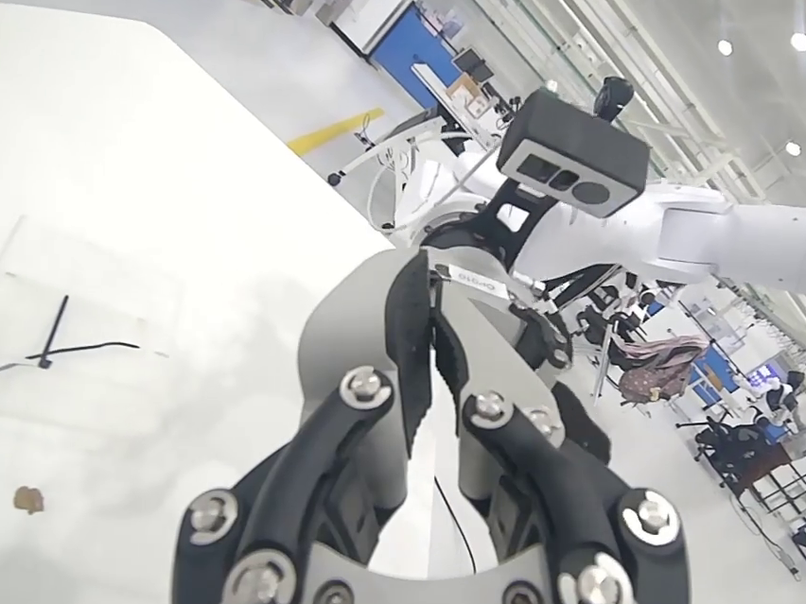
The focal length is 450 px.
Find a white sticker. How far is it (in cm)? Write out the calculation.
Pixel: (483, 286)
Opposite edges: (449, 271), (509, 293)
Apparent size = sqrt((509 - 449)**2 + (293 - 271)**2) = 64 px
True size ~ 3.6 cm
Distance from the camera = focal length * true size / apparent size = 450 * 3.6 / 64 = 25.3 cm
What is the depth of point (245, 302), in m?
0.393
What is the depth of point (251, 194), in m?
0.522
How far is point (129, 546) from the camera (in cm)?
21.1
